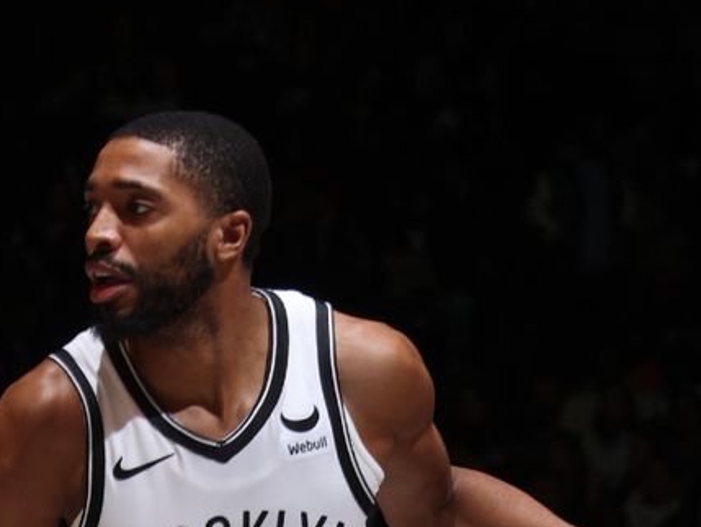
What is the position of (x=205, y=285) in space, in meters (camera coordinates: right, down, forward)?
(-0.24, 0.04, 6.71)

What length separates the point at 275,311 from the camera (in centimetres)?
713

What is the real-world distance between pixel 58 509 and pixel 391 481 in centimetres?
112

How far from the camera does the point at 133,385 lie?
6700 millimetres

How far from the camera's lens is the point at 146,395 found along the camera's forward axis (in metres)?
6.71

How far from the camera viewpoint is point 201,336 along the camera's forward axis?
681cm

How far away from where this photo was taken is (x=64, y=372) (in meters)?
6.59

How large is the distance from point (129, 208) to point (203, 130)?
247 millimetres

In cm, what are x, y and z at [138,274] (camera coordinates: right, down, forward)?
(-34, 2, 652)

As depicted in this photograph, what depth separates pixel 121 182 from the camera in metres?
6.53

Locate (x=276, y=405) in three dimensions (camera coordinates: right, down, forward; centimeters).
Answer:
(-12, 24, 685)

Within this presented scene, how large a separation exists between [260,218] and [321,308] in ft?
1.12

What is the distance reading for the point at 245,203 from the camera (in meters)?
6.82

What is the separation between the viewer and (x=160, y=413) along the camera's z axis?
6.70 meters

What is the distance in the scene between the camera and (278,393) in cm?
687

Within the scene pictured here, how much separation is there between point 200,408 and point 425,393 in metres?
0.58

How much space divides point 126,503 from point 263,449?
29cm

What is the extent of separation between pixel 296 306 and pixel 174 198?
66 centimetres
